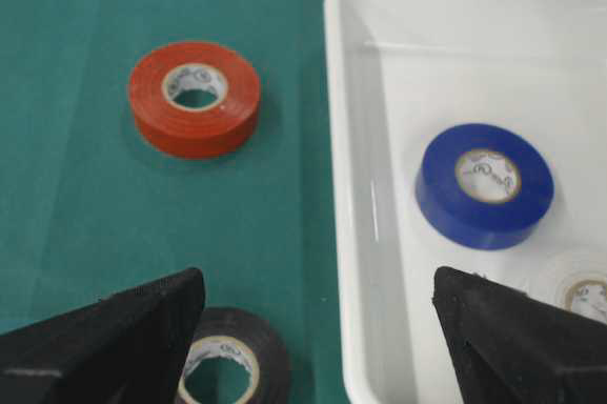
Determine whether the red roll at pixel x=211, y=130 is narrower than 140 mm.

yes

